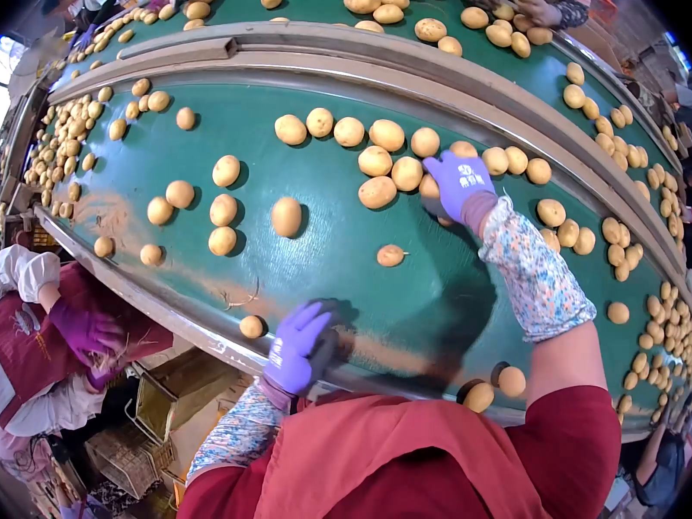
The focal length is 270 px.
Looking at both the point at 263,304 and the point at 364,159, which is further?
the point at 263,304

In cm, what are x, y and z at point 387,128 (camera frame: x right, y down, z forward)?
(7.0, -21.7, 39.8)

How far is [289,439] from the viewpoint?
0.23 metres

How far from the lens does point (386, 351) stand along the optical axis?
432 millimetres

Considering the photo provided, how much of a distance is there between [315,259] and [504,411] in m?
0.47

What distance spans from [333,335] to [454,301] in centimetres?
21.6

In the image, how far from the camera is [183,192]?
0.42 metres

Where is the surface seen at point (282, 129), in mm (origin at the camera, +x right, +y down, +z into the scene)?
(-105, -222, 407)

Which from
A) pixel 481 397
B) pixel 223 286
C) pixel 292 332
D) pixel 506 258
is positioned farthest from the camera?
pixel 223 286

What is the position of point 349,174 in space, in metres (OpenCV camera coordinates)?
(0.007, -0.146, 0.442)

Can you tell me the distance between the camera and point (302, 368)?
1.064ft

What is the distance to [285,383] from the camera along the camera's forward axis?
31.9 cm

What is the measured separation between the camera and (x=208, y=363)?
932mm

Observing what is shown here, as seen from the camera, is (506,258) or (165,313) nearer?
(506,258)

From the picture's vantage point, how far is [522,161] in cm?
37.3

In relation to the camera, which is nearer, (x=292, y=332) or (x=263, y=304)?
(x=292, y=332)

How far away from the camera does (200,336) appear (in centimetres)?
40.3

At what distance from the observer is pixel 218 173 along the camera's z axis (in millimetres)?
412

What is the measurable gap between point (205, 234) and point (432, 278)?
16.77 inches

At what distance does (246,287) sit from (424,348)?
0.33m

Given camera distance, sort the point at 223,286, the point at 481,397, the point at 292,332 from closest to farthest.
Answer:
the point at 292,332, the point at 481,397, the point at 223,286

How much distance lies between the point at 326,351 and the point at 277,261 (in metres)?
0.19

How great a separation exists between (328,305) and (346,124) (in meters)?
0.29
